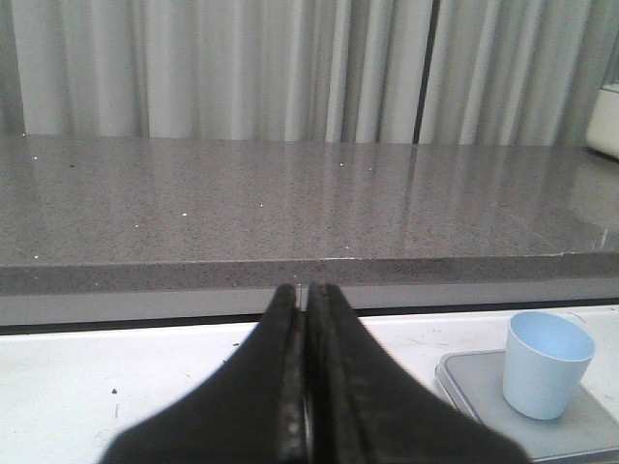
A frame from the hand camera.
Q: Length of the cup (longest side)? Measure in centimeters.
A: 10.2
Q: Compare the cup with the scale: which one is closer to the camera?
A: cup
